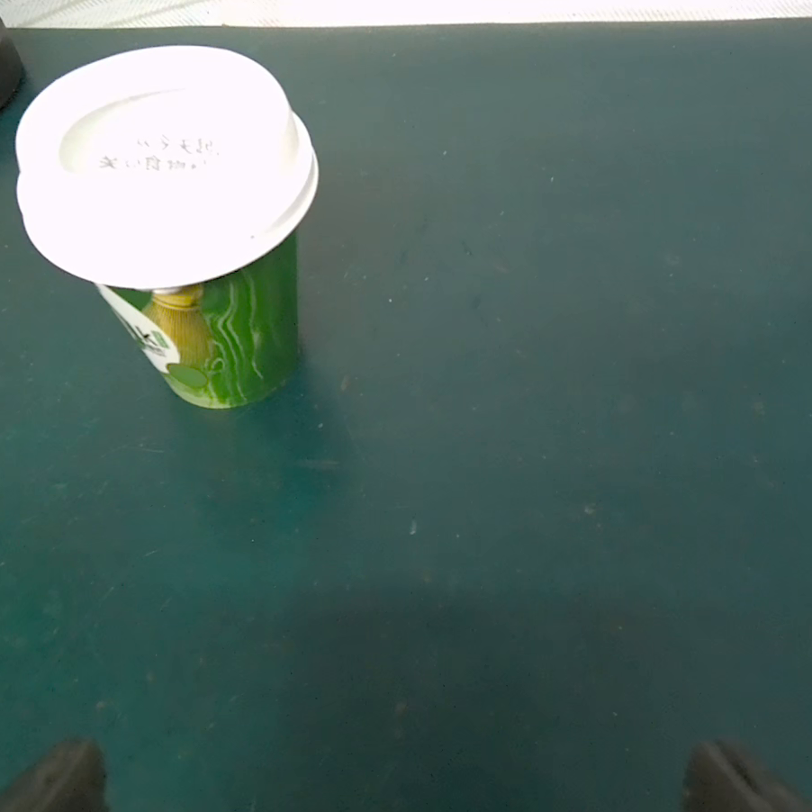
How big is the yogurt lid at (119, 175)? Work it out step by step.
Actual size: about 7.2 cm
Edges: (17, 196), (309, 138)
Apparent size = sqrt((309 - 17)^2 + (196 - 138)^2) = 298 px
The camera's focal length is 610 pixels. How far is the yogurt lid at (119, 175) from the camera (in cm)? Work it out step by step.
Distance from the camera = focal length * actual size / apparent size = 610 * 7.2 / 298 = 14.7 cm
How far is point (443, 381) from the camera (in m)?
0.21
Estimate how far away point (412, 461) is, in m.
0.19
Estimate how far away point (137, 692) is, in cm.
15.1
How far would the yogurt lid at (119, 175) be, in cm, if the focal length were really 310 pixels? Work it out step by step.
Distance from the camera = focal length * actual size / apparent size = 310 * 7.2 / 298 = 7.5 cm
